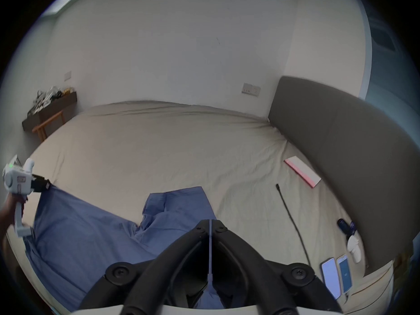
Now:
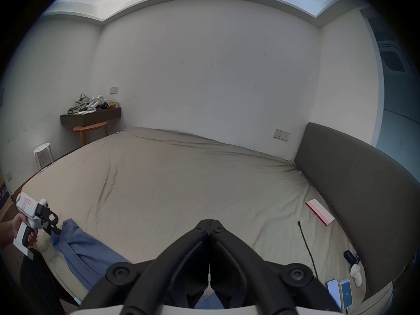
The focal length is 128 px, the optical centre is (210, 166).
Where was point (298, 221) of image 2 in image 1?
[276, 184]
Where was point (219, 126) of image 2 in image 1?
[178, 87]
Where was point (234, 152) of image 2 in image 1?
[196, 112]
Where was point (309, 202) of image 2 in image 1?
[288, 160]
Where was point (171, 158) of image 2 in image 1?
[120, 129]
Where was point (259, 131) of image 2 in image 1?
[224, 87]
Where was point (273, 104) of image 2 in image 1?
[239, 57]
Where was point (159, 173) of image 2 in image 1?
[104, 148]
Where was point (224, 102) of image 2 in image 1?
[182, 60]
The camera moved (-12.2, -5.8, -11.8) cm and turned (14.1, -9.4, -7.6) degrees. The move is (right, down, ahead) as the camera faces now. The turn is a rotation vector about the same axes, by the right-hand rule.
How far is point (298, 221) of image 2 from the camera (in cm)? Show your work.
In image 1: (276, 184)
Lens distortion: too large to triangulate
Estimated depth ≈ 49.1 cm
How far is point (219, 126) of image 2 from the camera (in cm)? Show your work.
In image 1: (178, 87)
Lens distortion: too large to triangulate
Estimated depth ≈ 129.0 cm
